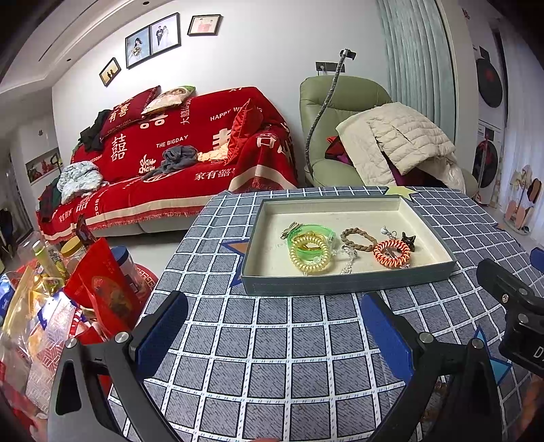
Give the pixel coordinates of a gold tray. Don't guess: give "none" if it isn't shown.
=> none
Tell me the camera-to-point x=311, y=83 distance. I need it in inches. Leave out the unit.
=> 43.4
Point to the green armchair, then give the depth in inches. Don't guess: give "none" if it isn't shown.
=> x=340, y=112, 45.8 inches
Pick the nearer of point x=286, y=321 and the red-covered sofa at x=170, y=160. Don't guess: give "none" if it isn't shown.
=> point x=286, y=321
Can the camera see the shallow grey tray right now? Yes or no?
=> Yes
